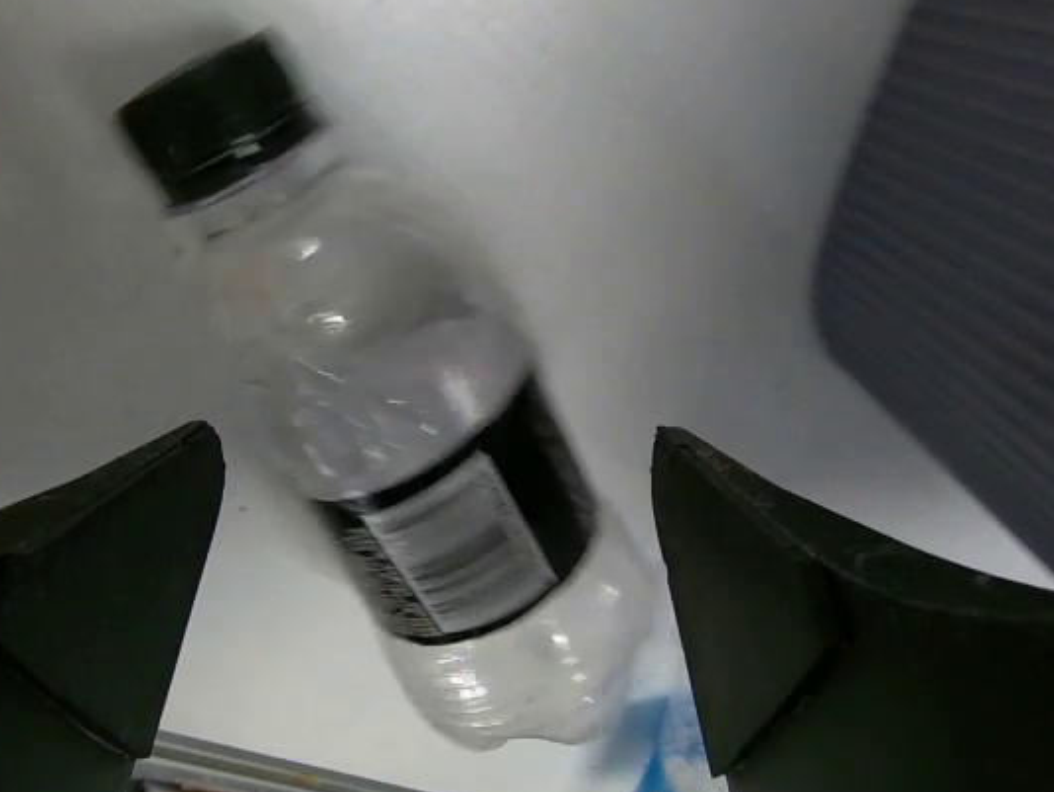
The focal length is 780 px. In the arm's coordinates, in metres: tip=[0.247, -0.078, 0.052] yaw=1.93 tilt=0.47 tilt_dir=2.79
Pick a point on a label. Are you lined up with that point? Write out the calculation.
Label: pixel (460, 546)
Going straight down, the gripper lands at: (432, 442)
Offset right in the picture: about 0.000 m
Offset up in the picture: about -0.011 m
Picture right, in the arm's axes = (cos(yaw), sin(yaw)) = (cos(1.93), sin(1.93)) = (-0.352, 0.936)
Picture up, in the arm's axes = (-sin(yaw), cos(yaw)) = (-0.936, -0.352)
Move = offset right * picture right + offset up * picture up = 0.000 * (-0.352, 0.936) + (-0.011) * (-0.936, -0.352) = (0.010, 0.004) m
Target = tip + move = (0.247, -0.078) + (0.010, 0.004) = (0.257, -0.074) m
Length of the move = sqrt(0.010^2 + 0.004^2) = 0.011 m
Lined up (within 0.02 m)? 0.011 < 0.02, so yes
